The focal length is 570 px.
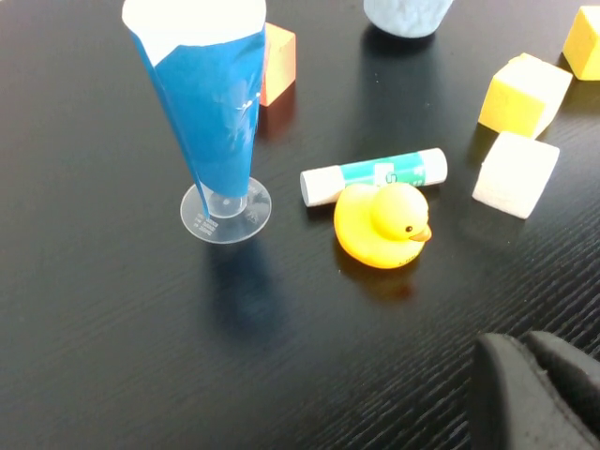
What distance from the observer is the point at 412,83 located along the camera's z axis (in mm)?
413

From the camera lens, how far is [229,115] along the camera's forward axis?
9.75 inches

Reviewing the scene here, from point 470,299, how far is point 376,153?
0.118 metres

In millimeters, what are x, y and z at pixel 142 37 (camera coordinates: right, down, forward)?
(-60, -72, 216)

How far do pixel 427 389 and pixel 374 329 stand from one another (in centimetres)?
3.8

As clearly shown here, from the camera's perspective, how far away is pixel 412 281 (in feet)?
0.993

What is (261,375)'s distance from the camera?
269 mm

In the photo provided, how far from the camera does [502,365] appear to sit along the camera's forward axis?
0.320 ft

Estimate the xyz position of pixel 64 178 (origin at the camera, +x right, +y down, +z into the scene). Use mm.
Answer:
(-146, -32, 352)

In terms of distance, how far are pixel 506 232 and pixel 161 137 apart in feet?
0.733

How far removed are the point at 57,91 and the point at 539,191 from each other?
326 millimetres

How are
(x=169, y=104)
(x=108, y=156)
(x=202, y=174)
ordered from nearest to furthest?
(x=169, y=104) → (x=202, y=174) → (x=108, y=156)

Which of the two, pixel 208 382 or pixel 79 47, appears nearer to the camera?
pixel 208 382

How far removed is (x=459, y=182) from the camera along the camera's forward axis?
1.147 feet

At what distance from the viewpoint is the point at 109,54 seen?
43.6cm

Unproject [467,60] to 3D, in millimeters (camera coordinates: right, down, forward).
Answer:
(124, -128, 432)

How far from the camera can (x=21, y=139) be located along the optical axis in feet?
1.228

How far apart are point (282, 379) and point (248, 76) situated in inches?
5.42

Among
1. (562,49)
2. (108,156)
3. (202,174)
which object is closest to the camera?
(202,174)

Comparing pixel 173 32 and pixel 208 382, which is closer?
pixel 173 32

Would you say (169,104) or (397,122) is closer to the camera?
(169,104)

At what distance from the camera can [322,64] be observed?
1.409 ft

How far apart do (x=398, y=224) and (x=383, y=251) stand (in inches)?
0.81
